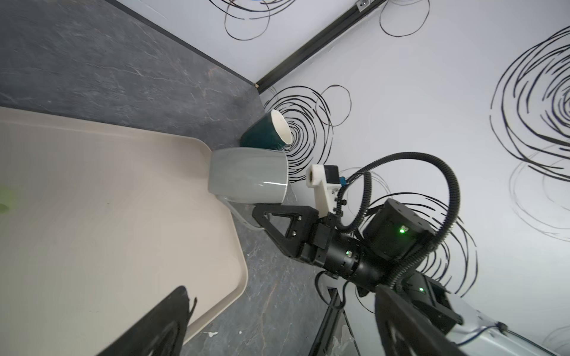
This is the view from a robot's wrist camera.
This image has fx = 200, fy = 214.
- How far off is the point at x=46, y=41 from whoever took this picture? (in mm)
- About 239 millimeters from the camera.
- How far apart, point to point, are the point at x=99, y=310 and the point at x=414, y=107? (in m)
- It comes to 0.721 meters.
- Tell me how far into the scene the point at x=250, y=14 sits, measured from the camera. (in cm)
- 49.4 centimeters, roughly.
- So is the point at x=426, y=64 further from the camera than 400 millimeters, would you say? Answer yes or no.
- Yes
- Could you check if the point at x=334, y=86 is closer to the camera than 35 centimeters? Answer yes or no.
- No
